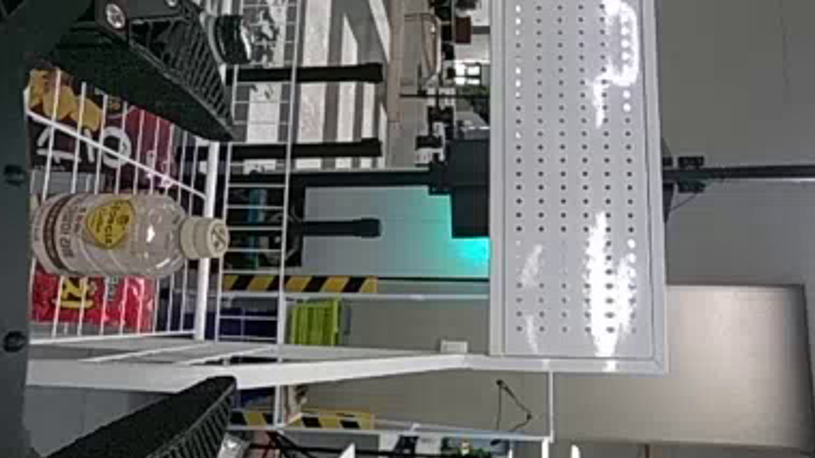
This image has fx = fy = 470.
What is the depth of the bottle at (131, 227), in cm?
34.1
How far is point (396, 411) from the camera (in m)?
2.118
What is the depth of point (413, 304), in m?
2.193
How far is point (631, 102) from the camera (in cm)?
54.1
